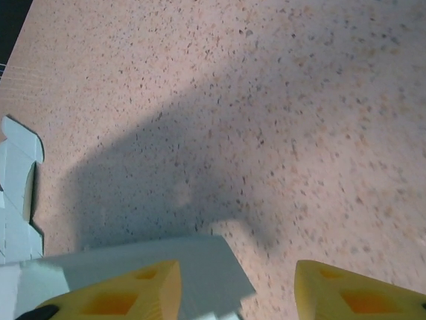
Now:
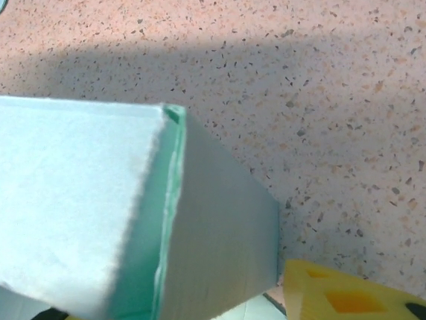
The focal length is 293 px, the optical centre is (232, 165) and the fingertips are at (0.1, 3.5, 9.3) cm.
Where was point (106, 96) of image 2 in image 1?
[102, 193]
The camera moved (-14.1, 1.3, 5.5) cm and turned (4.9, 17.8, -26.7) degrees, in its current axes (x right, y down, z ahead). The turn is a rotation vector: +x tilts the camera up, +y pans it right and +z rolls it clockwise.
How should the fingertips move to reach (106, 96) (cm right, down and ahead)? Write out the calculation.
In image 1: (102, 193)
Lens distortion: small
Corrected for the turn = (102, 193) rotated by (-4.9, -17.8, 26.7) degrees = (-31, 127)
Parallax in x = -31 - 106 = -137 px
Pixels from centre = -31 - 232 = -263 px
Depth = (focal length * move right - pixels from centre * move ahead) / parallax = (293 * (-14.1) - (-263) * 5.5) / (-137) = (-4131.3 - (-1446.5)) / (-137) = -2684.8 / (-137) = 19.6 cm
Right of the camera ~ -8.6 cm
Down from the camera ~ -4.7 cm
From the fingertips = (right, down, depth) - fingertips = (-8.6, -4.7, 19.6) - (0.1, 3.5, 9.3) = (-8.7, -8.2, 10.3) cm
If I closed now, would that point be between the fingertips? no
